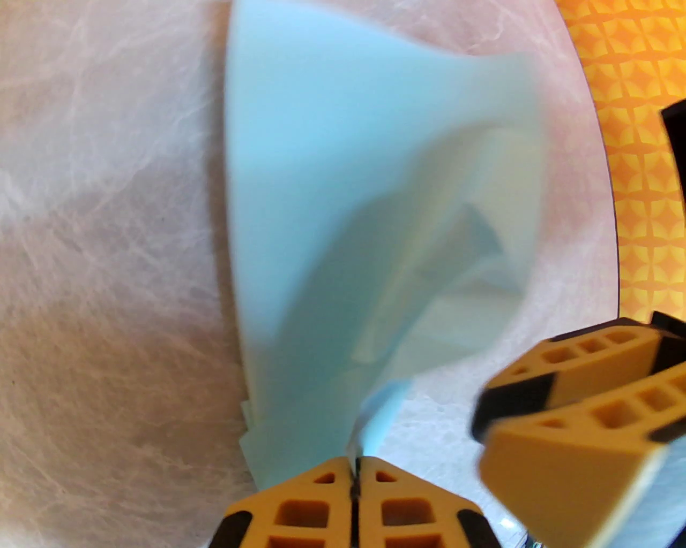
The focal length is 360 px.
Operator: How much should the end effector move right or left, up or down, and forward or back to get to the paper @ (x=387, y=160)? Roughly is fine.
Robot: 0.02 meters right; 0.07 meters up; 0.05 meters forward
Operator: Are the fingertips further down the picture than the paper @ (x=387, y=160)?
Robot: yes
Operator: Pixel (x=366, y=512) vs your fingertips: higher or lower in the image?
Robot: lower
